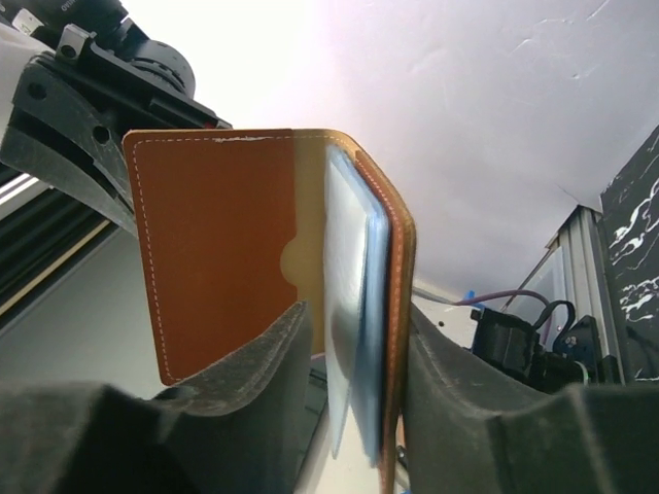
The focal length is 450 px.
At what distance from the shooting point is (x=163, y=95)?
239 mm

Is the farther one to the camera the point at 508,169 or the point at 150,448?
the point at 508,169

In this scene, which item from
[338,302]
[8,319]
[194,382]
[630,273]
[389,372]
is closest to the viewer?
[194,382]

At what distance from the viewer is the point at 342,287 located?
0.15 m

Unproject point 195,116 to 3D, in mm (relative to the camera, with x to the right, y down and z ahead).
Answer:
(-72, -70, 247)

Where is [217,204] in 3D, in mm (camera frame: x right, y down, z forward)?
(-43, -17, 178)

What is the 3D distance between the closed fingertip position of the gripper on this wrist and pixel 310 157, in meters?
0.06

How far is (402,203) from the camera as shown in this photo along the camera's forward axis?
0.370ft

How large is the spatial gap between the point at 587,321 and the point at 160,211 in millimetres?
531

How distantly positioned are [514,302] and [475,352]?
0.38 metres

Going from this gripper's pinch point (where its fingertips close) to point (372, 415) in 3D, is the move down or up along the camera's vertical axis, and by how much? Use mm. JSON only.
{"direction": "down", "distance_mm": 26}

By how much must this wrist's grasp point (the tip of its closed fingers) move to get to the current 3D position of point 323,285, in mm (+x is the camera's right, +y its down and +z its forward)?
(-10, -4, 47)

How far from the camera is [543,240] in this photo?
2.412 feet

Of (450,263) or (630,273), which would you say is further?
(450,263)

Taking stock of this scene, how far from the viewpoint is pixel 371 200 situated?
11.6 centimetres

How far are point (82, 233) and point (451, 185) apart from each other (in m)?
3.09

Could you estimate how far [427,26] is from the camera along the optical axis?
23.11 inches

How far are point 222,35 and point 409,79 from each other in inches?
11.53

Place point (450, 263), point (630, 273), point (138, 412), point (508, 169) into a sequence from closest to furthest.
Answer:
1. point (138, 412)
2. point (630, 273)
3. point (508, 169)
4. point (450, 263)

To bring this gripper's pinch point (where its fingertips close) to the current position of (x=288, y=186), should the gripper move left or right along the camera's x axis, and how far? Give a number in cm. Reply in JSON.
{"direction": "left", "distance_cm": 2.4}

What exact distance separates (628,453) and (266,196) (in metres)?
0.16

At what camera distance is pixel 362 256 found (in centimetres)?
11.7

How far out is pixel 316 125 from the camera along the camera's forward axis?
28.95 inches

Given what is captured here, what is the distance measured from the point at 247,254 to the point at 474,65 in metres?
0.53

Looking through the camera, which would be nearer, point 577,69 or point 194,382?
point 194,382

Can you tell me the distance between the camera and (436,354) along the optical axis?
0.305 feet

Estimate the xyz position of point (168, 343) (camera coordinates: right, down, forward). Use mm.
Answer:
(-68, 41, 193)
